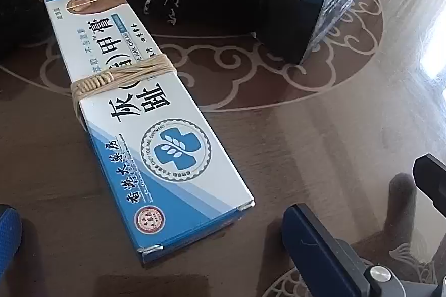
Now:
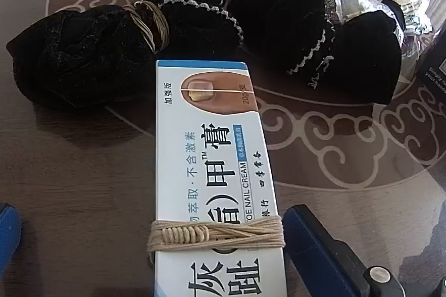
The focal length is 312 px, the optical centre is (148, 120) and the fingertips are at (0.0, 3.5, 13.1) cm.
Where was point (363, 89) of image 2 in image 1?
[227, 18]
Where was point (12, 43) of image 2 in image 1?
out of view
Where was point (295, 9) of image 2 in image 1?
out of view
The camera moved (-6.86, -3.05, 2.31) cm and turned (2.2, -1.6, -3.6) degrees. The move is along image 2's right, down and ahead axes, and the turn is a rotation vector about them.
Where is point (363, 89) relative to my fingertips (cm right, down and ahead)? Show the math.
In image 1: (227, 18)
Lens distortion: too large to triangulate
Estimated depth: about 14.1 cm
Right of the camera: about 11.7 cm
Down from the camera: about -1.7 cm
Offset = (right, down, depth) - fingertips = (11.7, -1.7, 14.1) - (0.0, 3.5, 13.1) = (11.7, -5.2, 1.0) cm
Between the fingers? no
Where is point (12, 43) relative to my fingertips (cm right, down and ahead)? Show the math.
In image 1: out of view, so can't triangulate
Estimated depth: about 13.7 cm
Right of the camera: about -6.6 cm
Down from the camera: about -3.7 cm
Offset = (right, down, depth) - fingertips = (-6.6, -3.7, 13.7) - (0.0, 3.5, 13.1) = (-6.6, -7.2, 0.6) cm
Between the fingers? no
